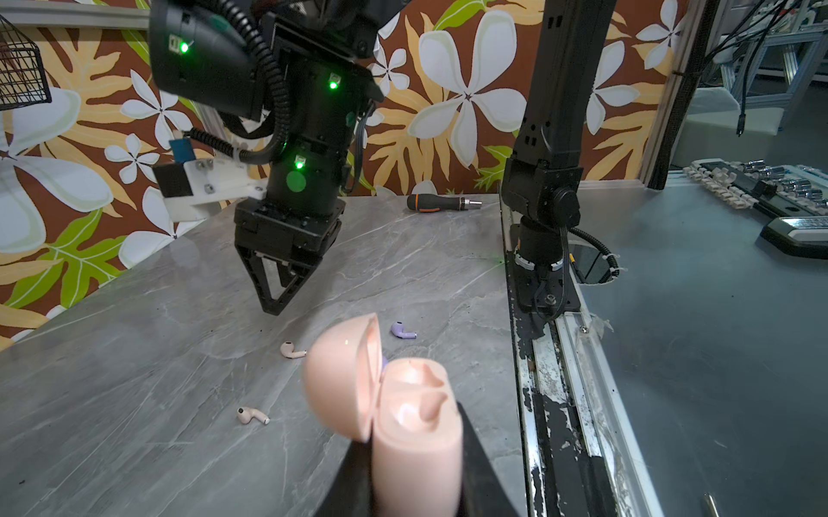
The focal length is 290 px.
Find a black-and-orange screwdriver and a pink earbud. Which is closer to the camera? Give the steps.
Black-and-orange screwdriver: at (421, 201), depth ≈ 60.3 cm
Pink earbud: at (248, 413), depth ≈ 29.0 cm
Comparison: 29.0 < 60.3
Closer to the camera: pink earbud
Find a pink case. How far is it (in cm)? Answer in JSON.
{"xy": [360, 413], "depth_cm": 6.5}
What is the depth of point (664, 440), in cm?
23.9
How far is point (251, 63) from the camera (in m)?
0.172
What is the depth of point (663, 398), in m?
0.266
